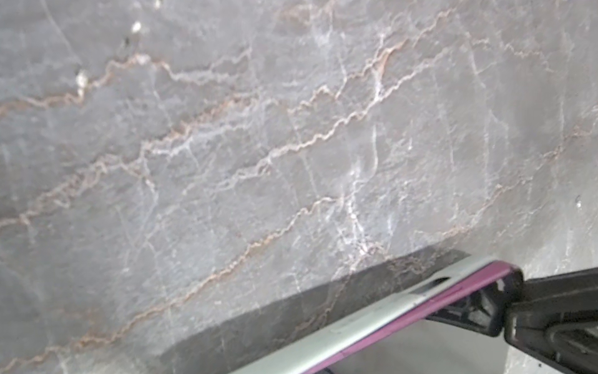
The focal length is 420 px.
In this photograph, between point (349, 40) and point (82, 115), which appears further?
point (349, 40)

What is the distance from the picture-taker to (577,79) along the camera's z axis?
0.240 metres

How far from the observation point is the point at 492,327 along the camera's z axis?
0.178 m

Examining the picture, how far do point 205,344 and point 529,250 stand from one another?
0.587 ft

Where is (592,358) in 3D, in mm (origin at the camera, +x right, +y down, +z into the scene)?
(100, 58, 166)

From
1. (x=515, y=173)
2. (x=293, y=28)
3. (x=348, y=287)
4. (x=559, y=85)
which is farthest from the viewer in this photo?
(x=559, y=85)

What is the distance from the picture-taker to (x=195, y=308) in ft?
0.314

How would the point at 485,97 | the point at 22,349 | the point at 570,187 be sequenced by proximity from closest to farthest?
the point at 22,349
the point at 485,97
the point at 570,187

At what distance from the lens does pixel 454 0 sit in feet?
0.533

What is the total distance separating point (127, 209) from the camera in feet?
0.272

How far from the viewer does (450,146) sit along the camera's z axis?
168mm

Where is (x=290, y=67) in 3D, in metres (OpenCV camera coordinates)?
(-0.003, -0.028, 0.113)

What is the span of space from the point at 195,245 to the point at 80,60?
0.143ft

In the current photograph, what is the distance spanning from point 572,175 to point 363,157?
0.162m

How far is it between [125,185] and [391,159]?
0.089 m

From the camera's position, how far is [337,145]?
127 millimetres

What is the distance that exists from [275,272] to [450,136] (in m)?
0.088

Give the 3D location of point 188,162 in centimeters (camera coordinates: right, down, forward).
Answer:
(-2.5, -0.5, 9.3)

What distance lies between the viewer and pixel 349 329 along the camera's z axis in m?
0.122

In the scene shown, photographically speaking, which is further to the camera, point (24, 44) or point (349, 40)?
point (349, 40)

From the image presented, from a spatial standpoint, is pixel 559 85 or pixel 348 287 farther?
pixel 559 85

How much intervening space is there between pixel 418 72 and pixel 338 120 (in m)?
0.039

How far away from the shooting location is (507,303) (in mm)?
178
